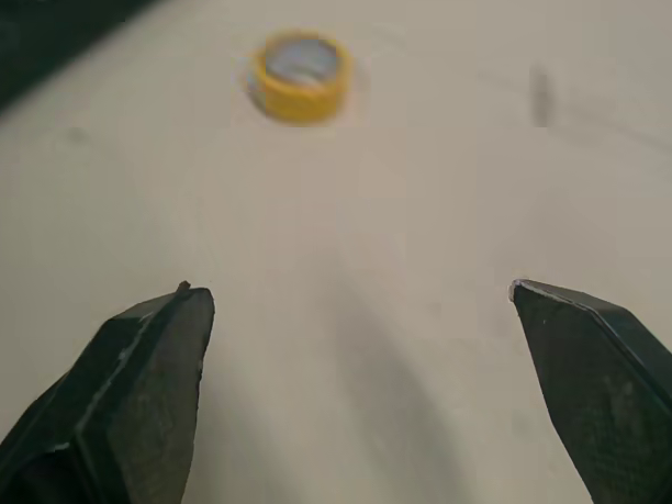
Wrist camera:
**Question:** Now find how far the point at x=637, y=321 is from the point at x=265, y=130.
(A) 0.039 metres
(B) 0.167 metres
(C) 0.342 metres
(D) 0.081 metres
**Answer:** (B)

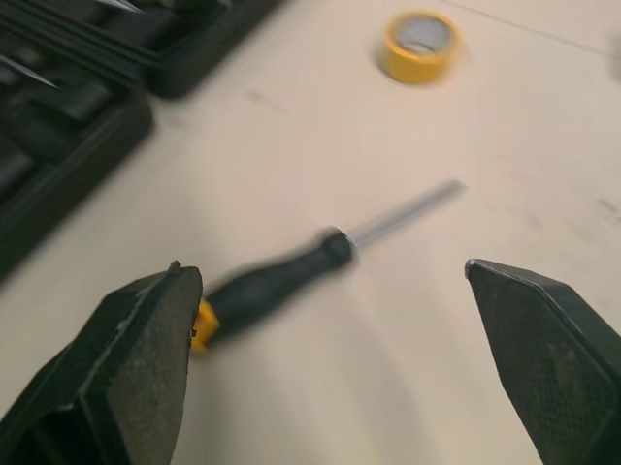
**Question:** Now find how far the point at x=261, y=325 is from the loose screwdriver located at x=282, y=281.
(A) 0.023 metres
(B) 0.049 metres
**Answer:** (A)

